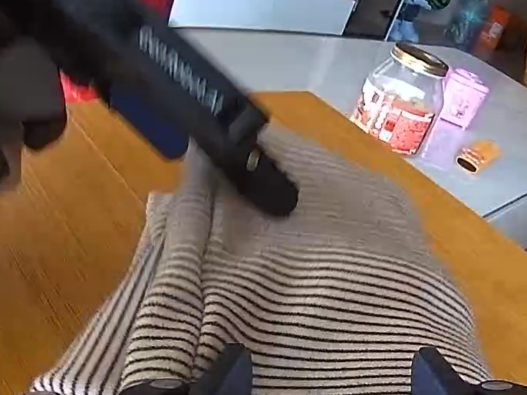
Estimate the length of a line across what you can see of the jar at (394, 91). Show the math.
Real size ~ 11.3 cm
Opposite edges: (368, 77), (436, 115)
Size in pixels = sqrt((436 - 368)**2 + (115 - 77)**2) = 78 px
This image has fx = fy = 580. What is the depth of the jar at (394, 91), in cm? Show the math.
Depth = focal length * real size / size in pixels = 580 * 11.3 / 78 = 84.0 cm
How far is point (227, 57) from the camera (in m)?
0.935
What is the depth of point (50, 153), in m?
0.336
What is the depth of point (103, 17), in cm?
16.7
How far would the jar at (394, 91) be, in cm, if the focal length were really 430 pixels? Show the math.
Depth = focal length * real size / size in pixels = 430 * 11.3 / 78 = 62.3 cm
